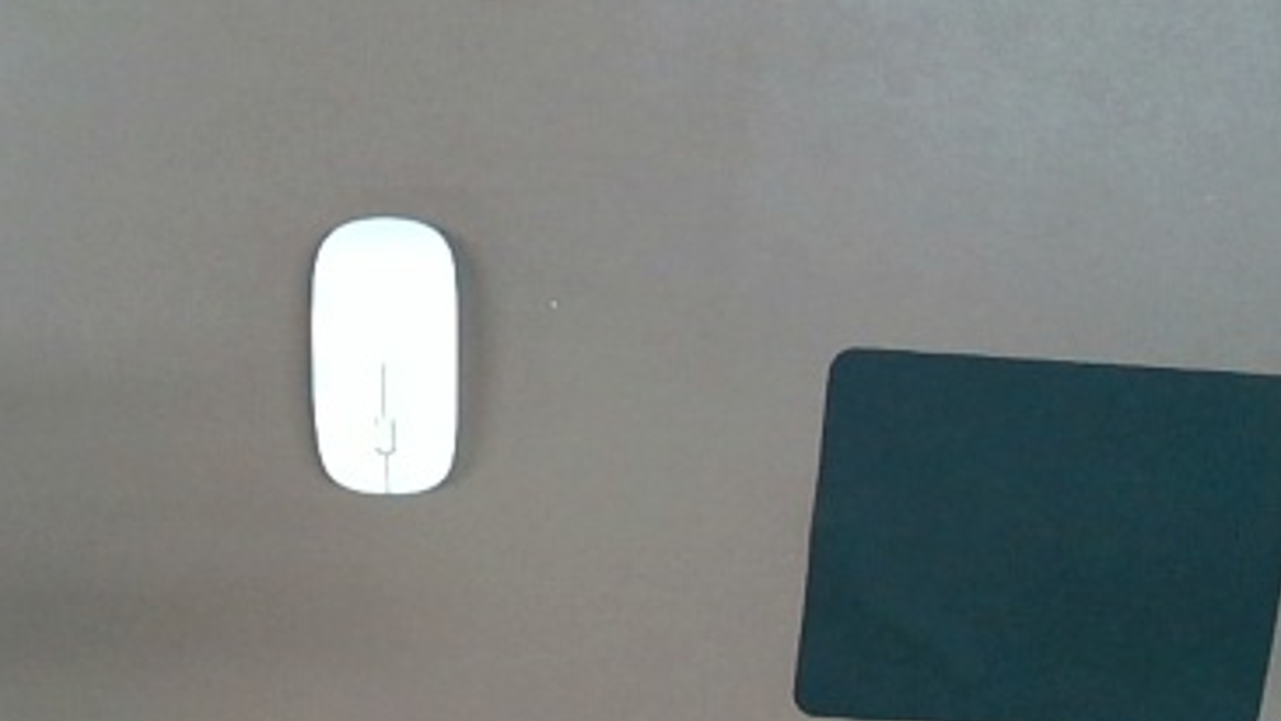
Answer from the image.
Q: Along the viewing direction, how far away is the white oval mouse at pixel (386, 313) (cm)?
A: 54.5cm.
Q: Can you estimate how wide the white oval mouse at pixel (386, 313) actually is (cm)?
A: 5.8cm.
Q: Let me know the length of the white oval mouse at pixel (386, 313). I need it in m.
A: 0.112m.
